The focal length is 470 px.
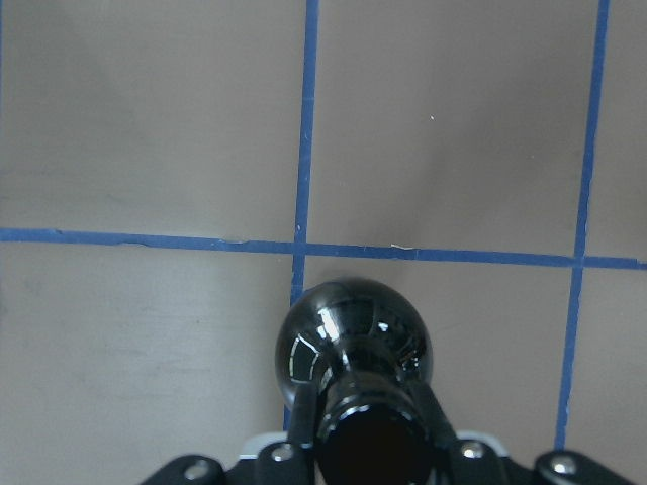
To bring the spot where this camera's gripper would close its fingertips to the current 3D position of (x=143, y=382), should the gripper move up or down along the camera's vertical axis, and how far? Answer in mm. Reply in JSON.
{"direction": "down", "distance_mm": 57}

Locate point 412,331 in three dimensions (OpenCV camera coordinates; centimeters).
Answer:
(3.7, 4.0, 20.6)

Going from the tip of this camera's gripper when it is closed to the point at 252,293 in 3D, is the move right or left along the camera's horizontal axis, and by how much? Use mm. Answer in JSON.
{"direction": "left", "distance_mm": 74}

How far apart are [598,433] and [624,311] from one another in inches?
4.44

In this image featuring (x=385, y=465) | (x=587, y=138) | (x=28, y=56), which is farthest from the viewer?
(x=587, y=138)

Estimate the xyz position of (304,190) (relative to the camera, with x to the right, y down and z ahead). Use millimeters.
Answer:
(-19, -42, 383)

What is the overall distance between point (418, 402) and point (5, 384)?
37.6cm

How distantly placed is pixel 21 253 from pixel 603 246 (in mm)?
483

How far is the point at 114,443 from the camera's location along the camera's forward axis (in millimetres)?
386

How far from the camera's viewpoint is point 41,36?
35.9 cm

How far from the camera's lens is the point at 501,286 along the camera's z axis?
15.80 inches

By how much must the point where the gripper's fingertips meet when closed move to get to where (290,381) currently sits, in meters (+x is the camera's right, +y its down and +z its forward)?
(-0.028, 0.003, 0.044)

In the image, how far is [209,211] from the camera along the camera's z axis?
1.241ft

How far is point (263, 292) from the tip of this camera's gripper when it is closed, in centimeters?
23.6

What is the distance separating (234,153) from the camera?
0.376 metres

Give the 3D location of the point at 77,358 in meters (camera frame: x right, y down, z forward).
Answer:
(-0.203, 0.095, 0.379)

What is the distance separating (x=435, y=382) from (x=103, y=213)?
30.8cm

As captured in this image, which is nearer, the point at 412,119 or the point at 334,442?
the point at 334,442

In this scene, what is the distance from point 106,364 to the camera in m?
0.381

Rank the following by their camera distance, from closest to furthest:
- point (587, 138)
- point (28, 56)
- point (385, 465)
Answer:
point (385, 465) → point (28, 56) → point (587, 138)

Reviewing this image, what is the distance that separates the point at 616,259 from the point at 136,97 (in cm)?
42.4

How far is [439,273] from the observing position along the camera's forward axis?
39.6 cm

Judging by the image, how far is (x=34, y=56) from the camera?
360 millimetres

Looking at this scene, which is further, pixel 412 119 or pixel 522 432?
pixel 522 432

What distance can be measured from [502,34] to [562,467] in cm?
37.0

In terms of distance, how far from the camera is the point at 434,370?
0.403 m

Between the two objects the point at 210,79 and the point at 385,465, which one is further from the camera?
the point at 210,79
